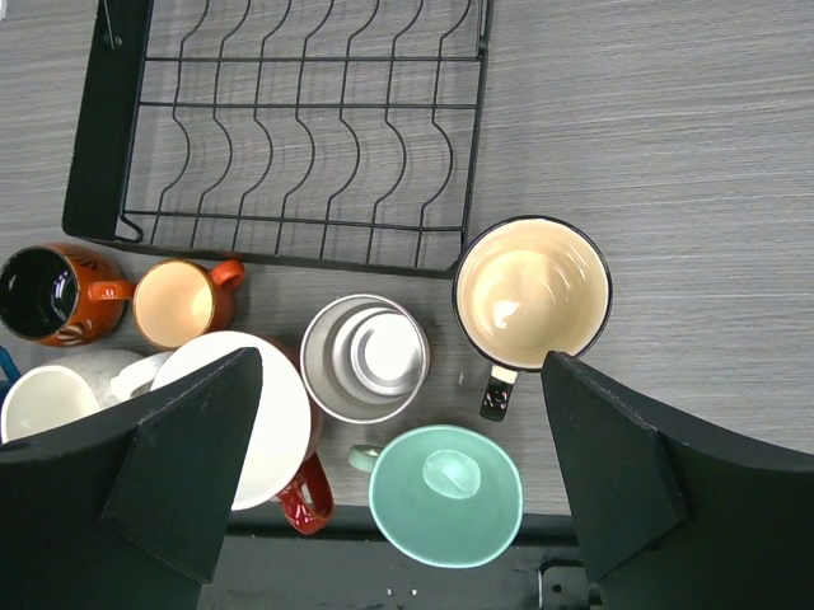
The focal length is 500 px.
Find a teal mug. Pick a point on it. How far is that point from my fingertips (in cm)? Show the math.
Where the fingertips would meet: pixel (399, 364), depth ≈ 14.9 cm
Teal mug: pixel (445, 486), depth ≈ 35.7 cm
Ahead = object depth − fingertip depth = 35.7 − 14.9 = 20.8 cm
Right of the fingertips ≈ 2.9 cm
Down from the fingertips ≈ 11.3 cm
Total distance = √(ahead² + right² + down²) = √(20.8² + 2.9² + 11.3²) = 23.8 cm
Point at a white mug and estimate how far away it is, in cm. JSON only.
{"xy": [69, 388], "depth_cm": 33.8}
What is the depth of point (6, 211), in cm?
44.3
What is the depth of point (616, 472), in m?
0.097
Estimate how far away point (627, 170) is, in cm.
35.5
